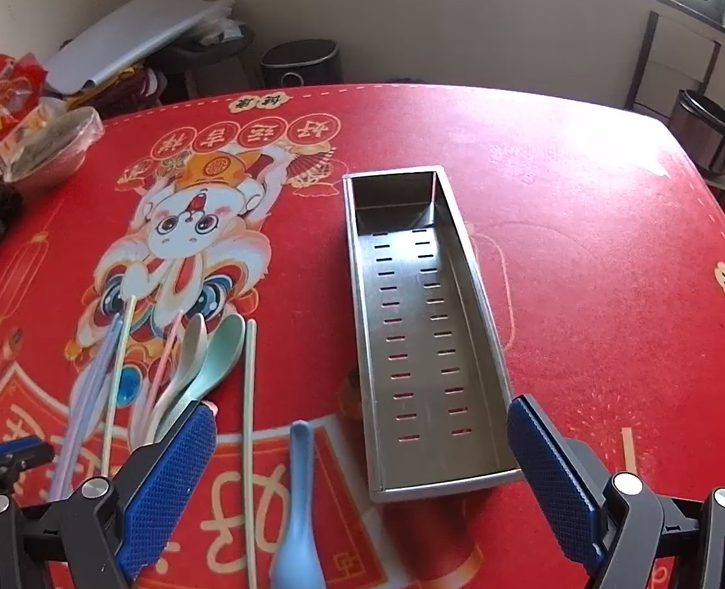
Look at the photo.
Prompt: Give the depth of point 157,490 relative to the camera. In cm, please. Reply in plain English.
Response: The camera's distance to point 157,490 comes out to 7.9 centimeters.

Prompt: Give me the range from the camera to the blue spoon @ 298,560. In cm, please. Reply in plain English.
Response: From the viewpoint of this photo, the blue spoon @ 298,560 is 19.9 centimeters away.

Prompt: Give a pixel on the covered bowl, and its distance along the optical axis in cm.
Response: 52,148, 44.6 centimeters

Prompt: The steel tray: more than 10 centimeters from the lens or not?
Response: Yes.

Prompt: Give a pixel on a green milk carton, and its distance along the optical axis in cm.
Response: No green milk carton in view, so I can't say.

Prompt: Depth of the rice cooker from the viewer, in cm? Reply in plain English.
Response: I can't spot any rice cooker.

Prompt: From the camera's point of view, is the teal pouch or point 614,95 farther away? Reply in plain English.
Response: I can't spot any teal pouch.

